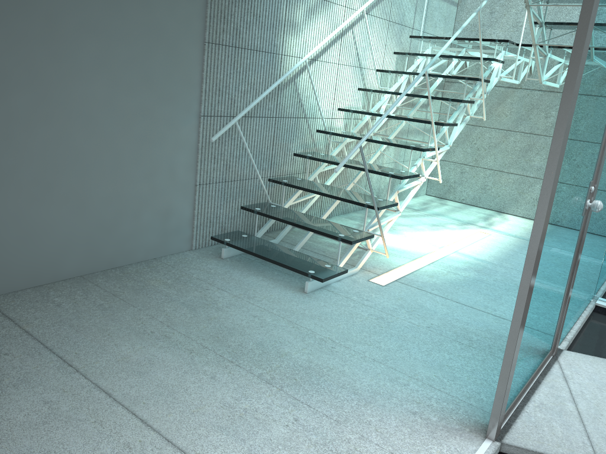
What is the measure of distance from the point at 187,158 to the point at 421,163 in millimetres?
1501

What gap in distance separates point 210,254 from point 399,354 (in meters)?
1.38

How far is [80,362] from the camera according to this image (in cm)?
189

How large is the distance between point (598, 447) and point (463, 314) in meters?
0.99

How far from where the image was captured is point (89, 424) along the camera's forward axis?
1575 millimetres

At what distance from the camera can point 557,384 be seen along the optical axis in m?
2.10

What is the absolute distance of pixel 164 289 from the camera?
257 centimetres

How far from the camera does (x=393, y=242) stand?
12.5ft

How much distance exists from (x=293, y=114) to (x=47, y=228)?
1.80m

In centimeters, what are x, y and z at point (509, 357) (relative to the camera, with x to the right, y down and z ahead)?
(65, 47, 164)

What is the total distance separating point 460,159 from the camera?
5.44 metres

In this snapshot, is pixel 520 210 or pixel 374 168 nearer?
pixel 374 168

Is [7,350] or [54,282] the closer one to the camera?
[7,350]

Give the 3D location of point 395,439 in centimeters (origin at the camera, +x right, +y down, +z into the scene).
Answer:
(29, 73, 166)

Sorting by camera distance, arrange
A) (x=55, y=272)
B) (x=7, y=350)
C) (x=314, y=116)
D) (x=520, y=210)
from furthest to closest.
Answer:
1. (x=520, y=210)
2. (x=314, y=116)
3. (x=55, y=272)
4. (x=7, y=350)

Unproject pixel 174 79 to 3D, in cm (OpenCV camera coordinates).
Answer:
(-68, -69, 280)

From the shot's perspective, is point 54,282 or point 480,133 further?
point 480,133

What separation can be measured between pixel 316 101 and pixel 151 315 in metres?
1.98

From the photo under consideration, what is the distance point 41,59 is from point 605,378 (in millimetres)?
2740

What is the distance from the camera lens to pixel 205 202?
10.4 feet

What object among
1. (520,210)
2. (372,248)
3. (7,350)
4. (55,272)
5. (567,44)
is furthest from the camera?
(520,210)

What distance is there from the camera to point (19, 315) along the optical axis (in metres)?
2.17

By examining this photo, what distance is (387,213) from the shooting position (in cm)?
469
